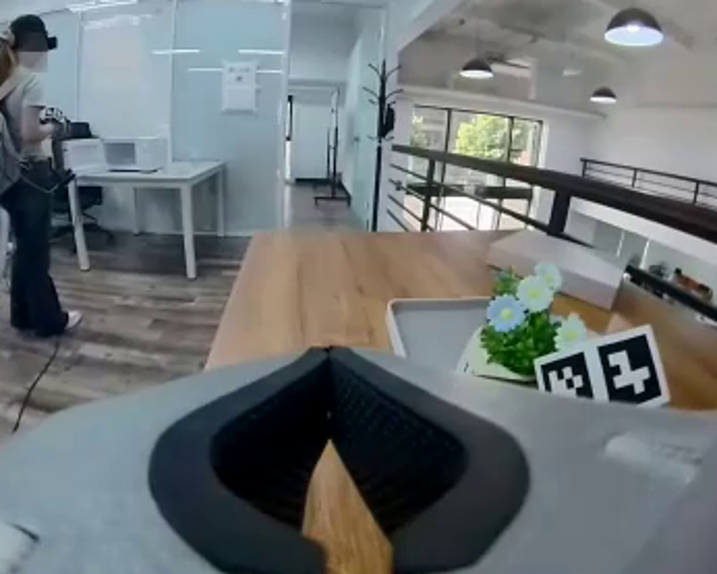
### Which lies at the greater depth: pixel (338, 36) or the flower at pixel (514, 316)?
Pixel (338, 36).

### Give an estimate of the distance between the flower at pixel (514, 316) and pixel (253, 357). (Unit: metres)
0.37 m.

### If you measured from the camera, would pixel (492, 127) or pixel (465, 160) be closer?
Pixel (465, 160).

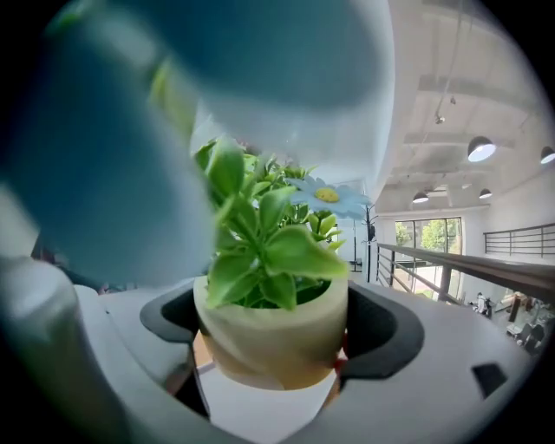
### Which lies at the greater depth: pixel (380, 222) or pixel (330, 145)?
Pixel (380, 222).

### Give an estimate of the distance between pixel (386, 216) and pixel (380, 222). (Unit: metres)
0.37 m.

### If you measured from the camera, would pixel (392, 238) or pixel (361, 176) be closer?
Pixel (361, 176).

